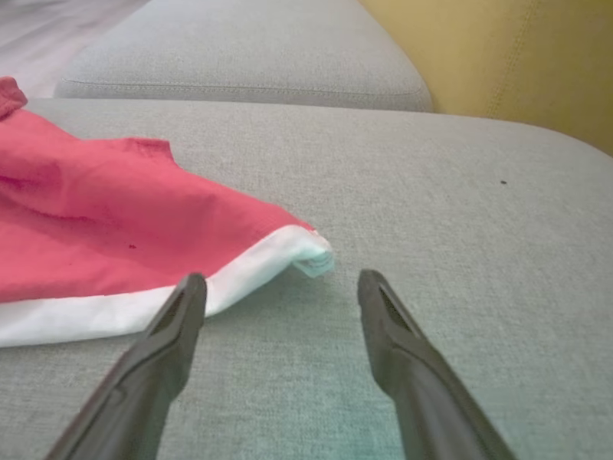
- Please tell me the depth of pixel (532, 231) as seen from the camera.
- 0.227m
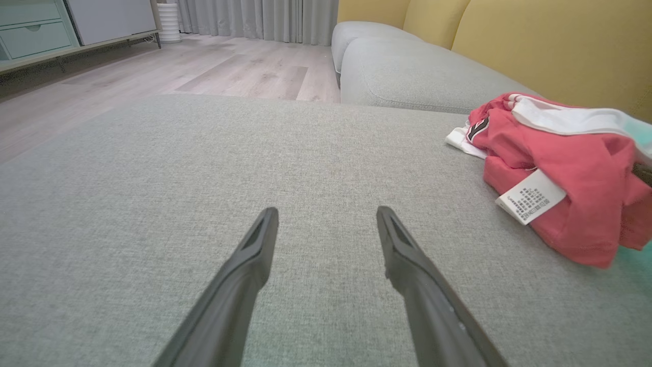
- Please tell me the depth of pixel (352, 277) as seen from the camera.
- 0.149m
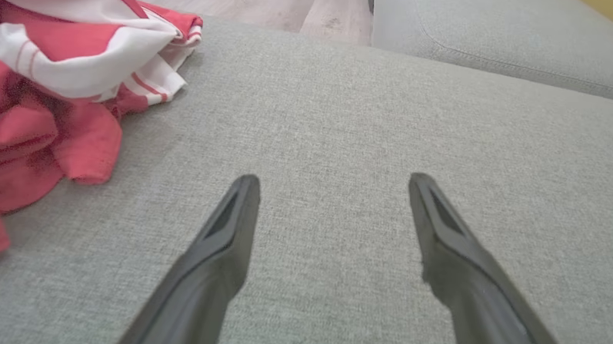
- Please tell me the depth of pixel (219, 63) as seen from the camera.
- 0.299m
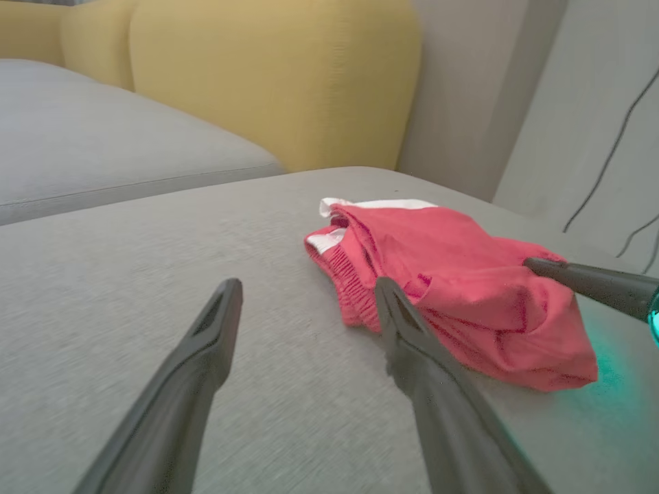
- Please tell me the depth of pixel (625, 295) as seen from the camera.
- 0.185m
